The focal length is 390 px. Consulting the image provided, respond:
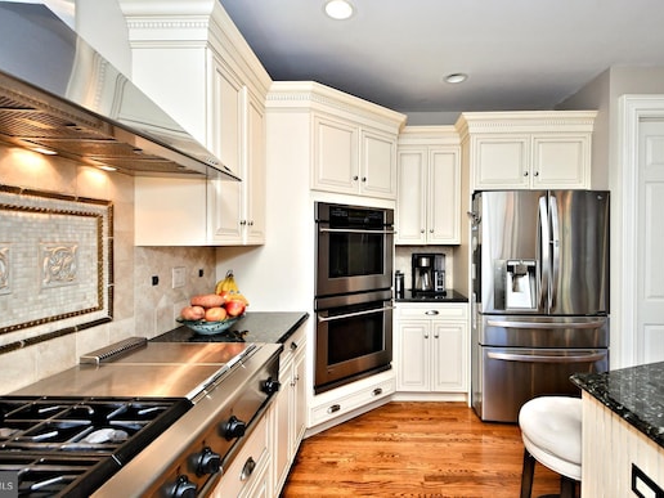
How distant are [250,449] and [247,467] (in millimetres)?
59

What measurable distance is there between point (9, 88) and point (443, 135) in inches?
123

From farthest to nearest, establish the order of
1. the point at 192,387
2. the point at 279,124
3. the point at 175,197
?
the point at 279,124 > the point at 175,197 > the point at 192,387

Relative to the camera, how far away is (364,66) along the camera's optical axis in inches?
108

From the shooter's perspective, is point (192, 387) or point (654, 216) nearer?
point (192, 387)

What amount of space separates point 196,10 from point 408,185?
2.15 meters

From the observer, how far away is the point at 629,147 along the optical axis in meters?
2.62

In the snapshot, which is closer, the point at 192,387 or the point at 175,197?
the point at 192,387

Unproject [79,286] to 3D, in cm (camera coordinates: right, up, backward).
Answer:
(-91, -13, -145)

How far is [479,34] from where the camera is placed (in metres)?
2.29

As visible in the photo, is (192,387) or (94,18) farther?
(94,18)

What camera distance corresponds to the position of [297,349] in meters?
2.22

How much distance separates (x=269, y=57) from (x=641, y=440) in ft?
9.03

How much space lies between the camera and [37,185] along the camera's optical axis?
1276 mm

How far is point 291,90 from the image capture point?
2451mm

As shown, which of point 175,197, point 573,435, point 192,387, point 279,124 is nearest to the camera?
point 192,387

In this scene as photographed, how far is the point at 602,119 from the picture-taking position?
2780 millimetres

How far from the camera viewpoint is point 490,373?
9.20 ft

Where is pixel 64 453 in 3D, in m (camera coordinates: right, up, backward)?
(-0.54, -0.41, -0.82)

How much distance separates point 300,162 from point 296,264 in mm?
641

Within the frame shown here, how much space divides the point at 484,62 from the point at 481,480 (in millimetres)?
2616

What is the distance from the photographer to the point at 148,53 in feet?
5.51

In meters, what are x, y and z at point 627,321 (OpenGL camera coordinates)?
(2.08, -0.51, -2.67)
